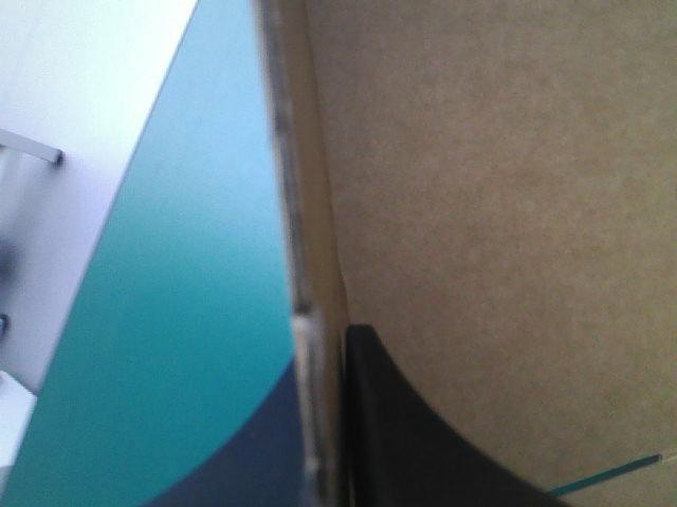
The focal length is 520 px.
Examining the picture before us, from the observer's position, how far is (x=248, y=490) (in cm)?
6.1

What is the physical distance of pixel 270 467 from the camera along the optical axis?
66mm

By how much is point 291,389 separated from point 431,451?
27 mm

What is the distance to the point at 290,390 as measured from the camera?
88 millimetres

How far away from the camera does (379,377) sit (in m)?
0.09

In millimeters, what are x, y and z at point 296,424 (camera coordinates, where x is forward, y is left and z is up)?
(78, 6, -29)

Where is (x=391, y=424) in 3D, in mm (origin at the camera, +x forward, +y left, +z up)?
(77, -8, -29)

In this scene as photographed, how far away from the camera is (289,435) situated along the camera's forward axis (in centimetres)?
7.5

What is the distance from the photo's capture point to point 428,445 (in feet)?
0.23

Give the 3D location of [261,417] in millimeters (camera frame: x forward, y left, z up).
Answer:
(80, 11, -29)

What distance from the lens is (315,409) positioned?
81 mm

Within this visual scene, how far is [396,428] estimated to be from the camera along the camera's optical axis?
76 millimetres

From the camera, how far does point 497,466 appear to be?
6.6 cm
